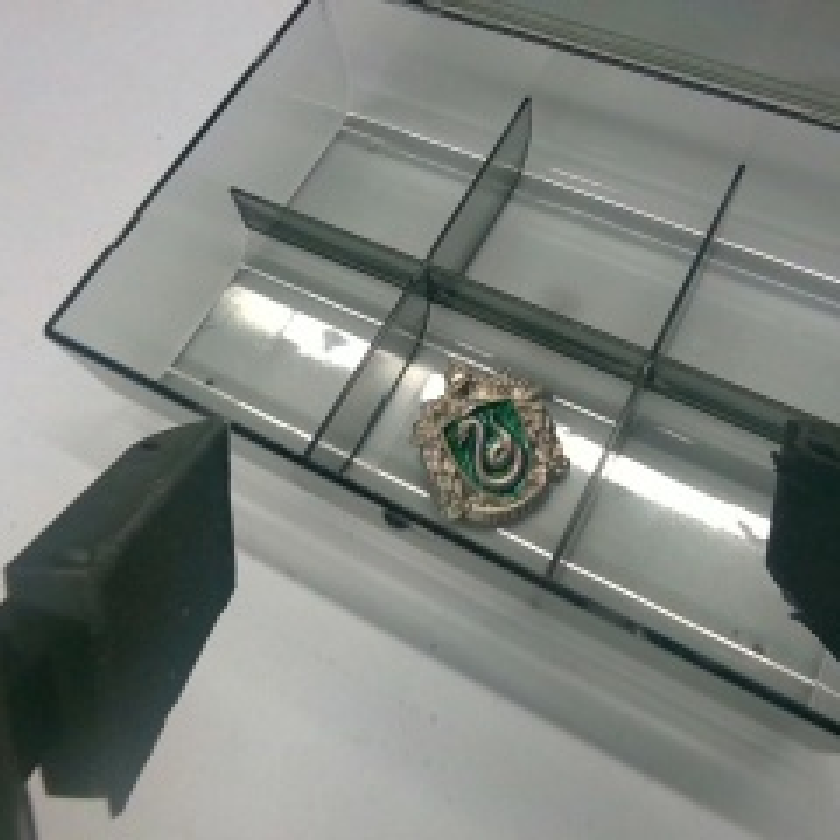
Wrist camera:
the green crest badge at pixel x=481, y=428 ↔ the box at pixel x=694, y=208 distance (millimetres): 89
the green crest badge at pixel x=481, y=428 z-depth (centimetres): 19
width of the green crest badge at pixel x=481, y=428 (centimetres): 3
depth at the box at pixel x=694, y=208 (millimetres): 210
